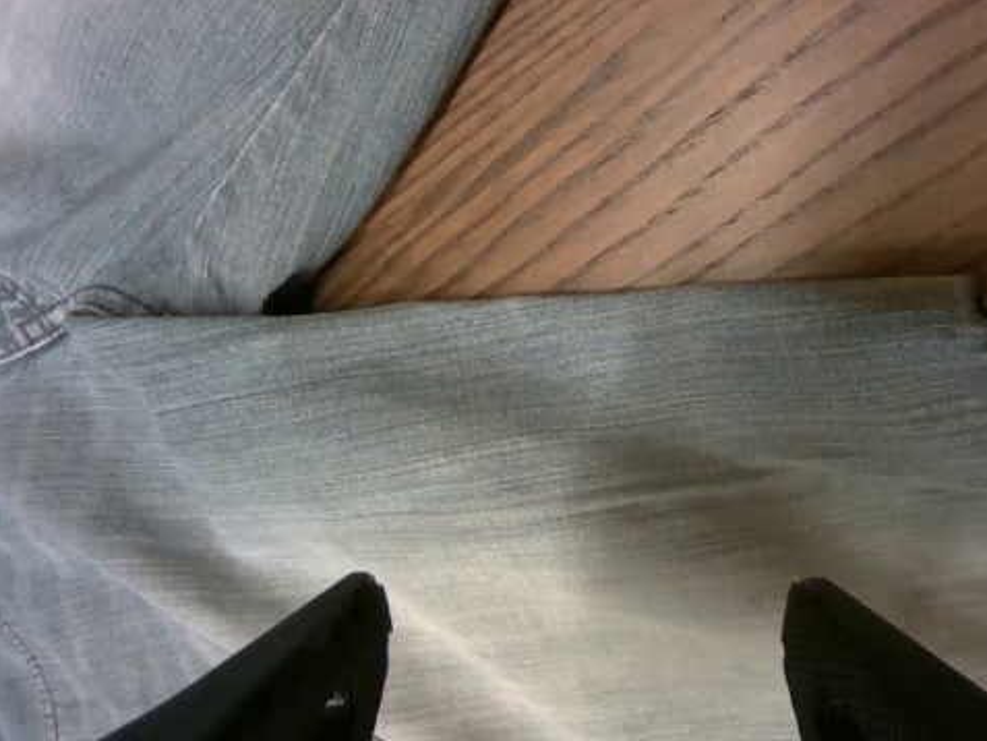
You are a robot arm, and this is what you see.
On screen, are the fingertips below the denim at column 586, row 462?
Yes.
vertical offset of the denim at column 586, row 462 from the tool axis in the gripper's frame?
Down: 3.4cm.
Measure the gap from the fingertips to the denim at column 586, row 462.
9.9cm.
